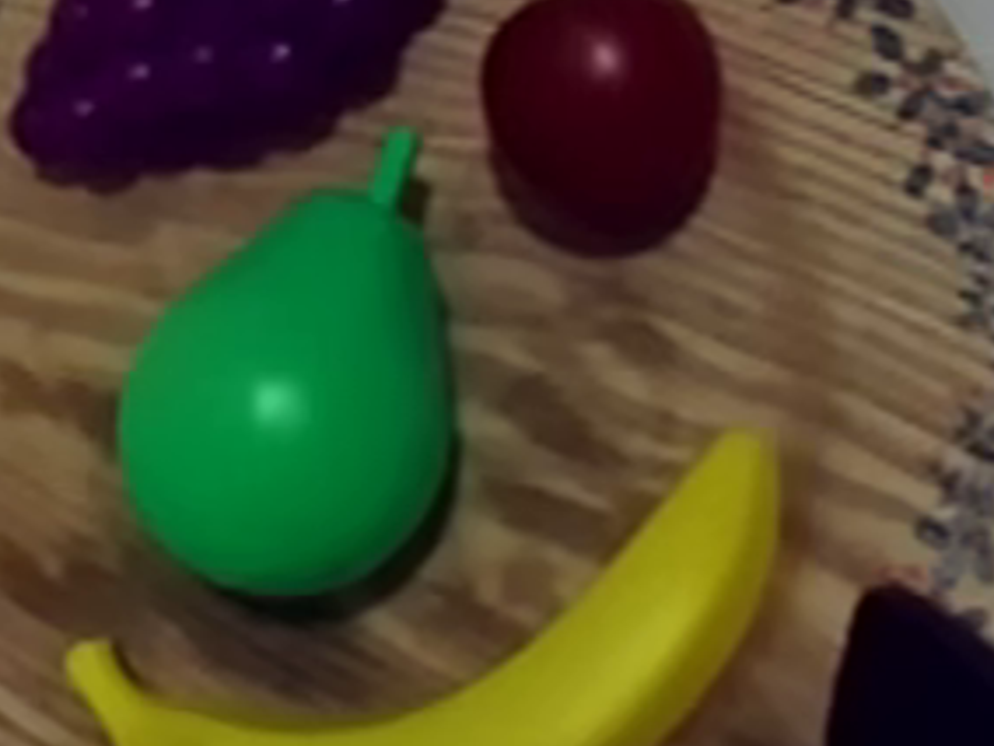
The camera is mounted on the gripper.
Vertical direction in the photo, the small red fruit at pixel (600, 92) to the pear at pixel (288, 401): down.
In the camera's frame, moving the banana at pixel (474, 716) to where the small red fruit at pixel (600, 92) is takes 2.5 centimetres right, 11.9 centimetres up and 1.0 centimetres forward.
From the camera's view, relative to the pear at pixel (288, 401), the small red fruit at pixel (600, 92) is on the right.
